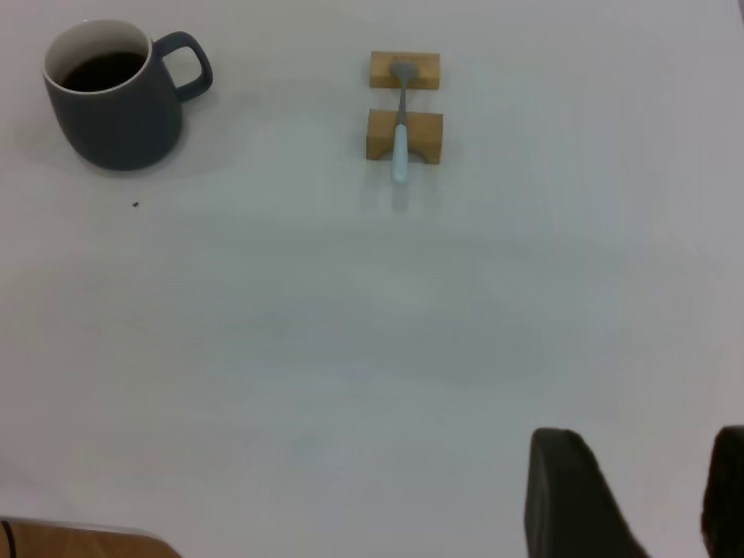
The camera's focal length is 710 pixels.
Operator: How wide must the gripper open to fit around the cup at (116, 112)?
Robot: Around 11cm, I'd say.
